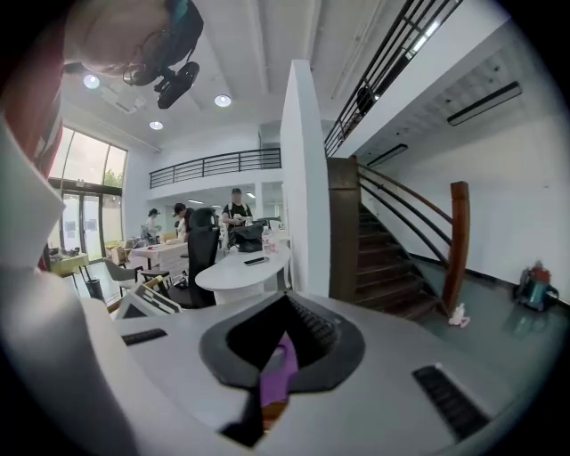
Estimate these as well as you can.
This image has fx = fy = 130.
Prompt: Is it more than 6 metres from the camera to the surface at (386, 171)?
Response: No

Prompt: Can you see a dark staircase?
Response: Yes

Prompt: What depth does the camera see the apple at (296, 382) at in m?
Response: No apple visible

